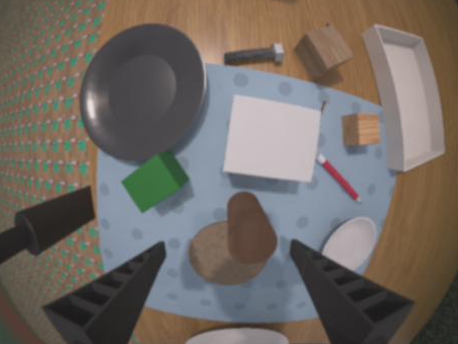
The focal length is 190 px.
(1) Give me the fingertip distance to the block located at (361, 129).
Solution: 6.7 inches.
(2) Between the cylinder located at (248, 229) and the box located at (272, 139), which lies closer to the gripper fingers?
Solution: The cylinder.
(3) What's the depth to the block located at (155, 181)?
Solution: 6.1 inches.
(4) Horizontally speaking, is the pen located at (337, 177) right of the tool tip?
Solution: Yes.
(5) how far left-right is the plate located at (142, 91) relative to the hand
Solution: 3.6 inches left.
